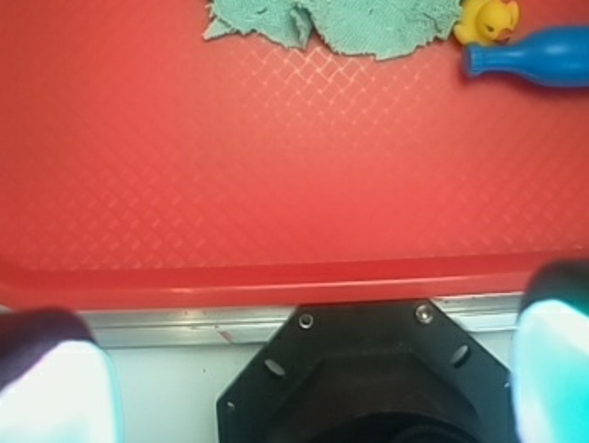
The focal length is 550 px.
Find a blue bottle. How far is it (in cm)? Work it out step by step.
Position in the image: (576, 55)
Edge pixels: (572, 25), (574, 87)
Size in pixels = √((574 − 572)² + (87 − 25)²) = 62 px
Physical size ≈ 3.2 cm
Depth = focal length × physical size / size in pixels = 550 × 3.2 / 62 = 28.4 cm
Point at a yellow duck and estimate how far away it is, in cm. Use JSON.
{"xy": [488, 17], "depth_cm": 29.1}
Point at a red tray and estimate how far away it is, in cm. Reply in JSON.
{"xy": [315, 282], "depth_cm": 27.9}
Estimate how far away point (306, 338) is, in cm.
27.4
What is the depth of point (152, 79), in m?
0.303
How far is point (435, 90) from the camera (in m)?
0.303
